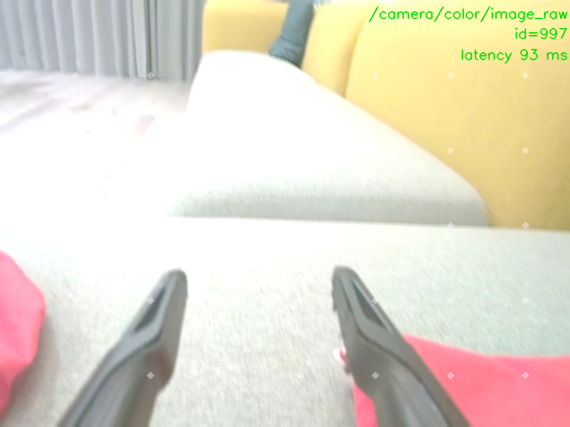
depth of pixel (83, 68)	330.0cm
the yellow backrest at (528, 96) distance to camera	67.1cm
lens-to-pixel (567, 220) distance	62.9cm
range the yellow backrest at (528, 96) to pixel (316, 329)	63.9cm
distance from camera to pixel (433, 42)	98.3cm
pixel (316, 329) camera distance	25.3cm
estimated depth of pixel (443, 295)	30.8cm
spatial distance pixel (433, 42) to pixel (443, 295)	87.1cm
